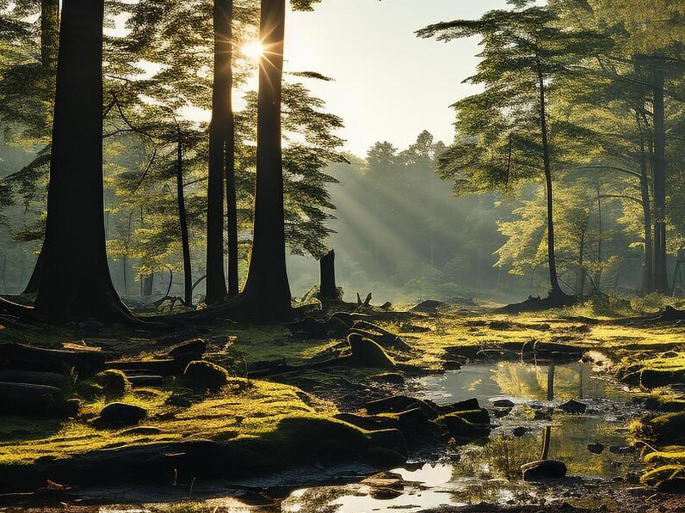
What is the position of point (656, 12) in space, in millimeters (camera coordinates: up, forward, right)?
(8361, 26419, 10720)

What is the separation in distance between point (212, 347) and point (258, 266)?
4.57 metres

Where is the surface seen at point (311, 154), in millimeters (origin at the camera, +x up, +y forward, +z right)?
(3424, 27534, -969)

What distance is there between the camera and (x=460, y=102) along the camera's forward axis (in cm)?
3117

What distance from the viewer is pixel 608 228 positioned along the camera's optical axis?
6806cm

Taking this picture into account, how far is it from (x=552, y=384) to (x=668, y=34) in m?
17.9

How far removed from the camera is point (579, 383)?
44.4 feet

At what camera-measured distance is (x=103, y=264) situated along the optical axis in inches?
543

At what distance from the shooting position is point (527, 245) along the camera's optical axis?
49.3 metres

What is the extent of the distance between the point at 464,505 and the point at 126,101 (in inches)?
771

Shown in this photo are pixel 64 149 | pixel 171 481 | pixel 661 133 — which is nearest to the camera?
pixel 171 481

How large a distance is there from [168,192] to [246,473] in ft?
79.5

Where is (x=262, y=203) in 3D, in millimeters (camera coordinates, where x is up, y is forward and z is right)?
(1127, 17703, -1674)

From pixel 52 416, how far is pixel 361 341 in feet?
22.3

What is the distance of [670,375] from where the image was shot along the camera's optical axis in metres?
12.4

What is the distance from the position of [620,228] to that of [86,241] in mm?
59661

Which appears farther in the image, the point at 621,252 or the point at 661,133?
the point at 621,252

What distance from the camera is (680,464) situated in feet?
22.6

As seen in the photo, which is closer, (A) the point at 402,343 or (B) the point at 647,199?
(A) the point at 402,343

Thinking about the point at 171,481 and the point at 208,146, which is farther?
the point at 208,146

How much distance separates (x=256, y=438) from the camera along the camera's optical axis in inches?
296

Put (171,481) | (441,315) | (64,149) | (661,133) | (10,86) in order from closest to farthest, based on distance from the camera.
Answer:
(171,481) → (64,149) → (10,86) → (441,315) → (661,133)

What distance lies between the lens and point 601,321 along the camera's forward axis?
79.5 ft
